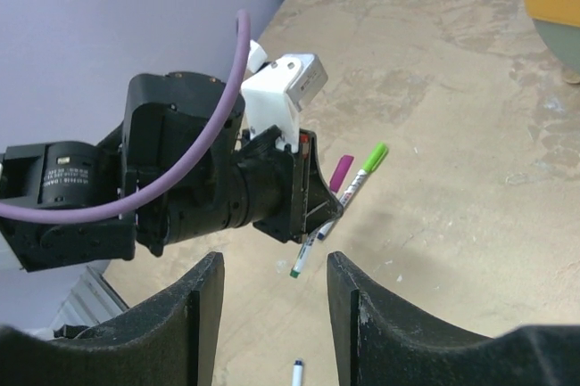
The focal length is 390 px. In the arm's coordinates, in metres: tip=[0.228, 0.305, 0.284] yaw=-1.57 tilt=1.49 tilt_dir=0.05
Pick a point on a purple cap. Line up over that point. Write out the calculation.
Purple cap: pixel (334, 186)
Spot straight below the gripper: (441, 377)
Error right in the image ≈ -0.050 m
Error up in the image ≈ 0.182 m
Image right, in the arm's axes = (cos(yaw), sin(yaw)) = (cos(-1.57), sin(-1.57)) = (0.001, -1.000)
Image up, in the arm's axes = (-sin(yaw), cos(yaw)) = (1.000, 0.001)
Move = error right · image right + error up · image up = -0.050 · (0.001, -1.000) + 0.182 · (1.000, 0.001) = (0.182, 0.050) m
New position = tip + move = (0.228, 0.305) + (0.182, 0.050) = (0.410, 0.355) m
Length of the move = √(0.182² + 0.050²) = 0.189 m
Lined up already (within 0.02 m)? 0.189 ≥ 0.02, so no
